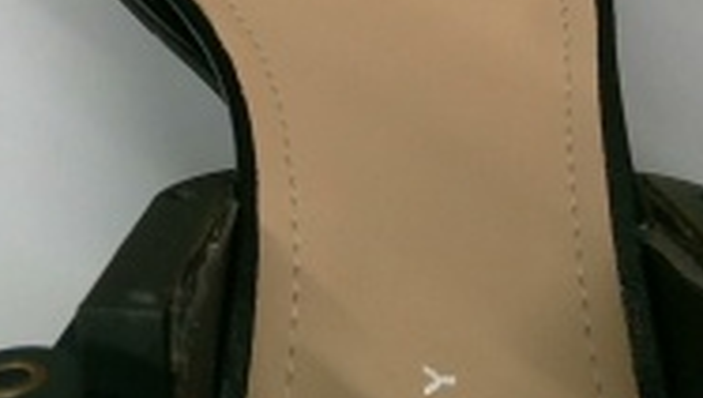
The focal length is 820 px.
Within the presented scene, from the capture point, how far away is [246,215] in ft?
0.292

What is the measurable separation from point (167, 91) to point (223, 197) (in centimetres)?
7.6

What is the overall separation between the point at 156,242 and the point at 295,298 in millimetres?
15

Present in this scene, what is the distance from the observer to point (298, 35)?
0.096 meters

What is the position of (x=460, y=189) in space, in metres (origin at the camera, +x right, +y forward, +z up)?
(0.012, 0.090, 0.001)

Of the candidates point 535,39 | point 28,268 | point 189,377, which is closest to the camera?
point 189,377

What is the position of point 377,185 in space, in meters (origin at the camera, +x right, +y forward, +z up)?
(0.003, 0.090, 0.002)

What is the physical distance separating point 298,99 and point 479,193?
0.023m

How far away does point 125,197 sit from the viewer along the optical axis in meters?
0.156

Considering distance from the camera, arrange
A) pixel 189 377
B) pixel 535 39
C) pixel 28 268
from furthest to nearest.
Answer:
pixel 28 268, pixel 535 39, pixel 189 377

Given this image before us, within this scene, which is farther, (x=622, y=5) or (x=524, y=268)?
(x=622, y=5)

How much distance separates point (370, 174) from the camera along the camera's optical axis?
0.091 meters

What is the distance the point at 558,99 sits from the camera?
9.4cm

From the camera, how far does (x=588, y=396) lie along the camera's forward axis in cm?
8.0

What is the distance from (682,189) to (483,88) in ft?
0.082

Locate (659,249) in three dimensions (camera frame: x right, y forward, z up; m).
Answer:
(0.032, 0.085, -0.005)

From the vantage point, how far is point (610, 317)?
8.4cm

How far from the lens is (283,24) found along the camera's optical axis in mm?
96

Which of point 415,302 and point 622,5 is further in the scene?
point 622,5

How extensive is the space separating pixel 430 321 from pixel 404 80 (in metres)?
0.028

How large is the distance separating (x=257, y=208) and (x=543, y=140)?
0.108 ft

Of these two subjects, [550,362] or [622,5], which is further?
[622,5]

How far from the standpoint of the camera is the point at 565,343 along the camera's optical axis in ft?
0.272
